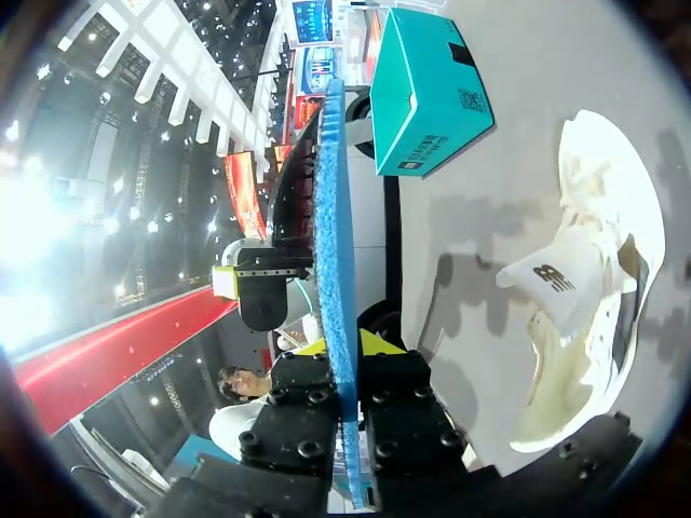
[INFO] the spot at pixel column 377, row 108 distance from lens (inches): 24
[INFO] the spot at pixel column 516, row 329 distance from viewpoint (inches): 10
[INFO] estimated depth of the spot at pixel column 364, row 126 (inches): 27
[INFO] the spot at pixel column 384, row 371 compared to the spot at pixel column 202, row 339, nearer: spot at pixel column 384, row 371
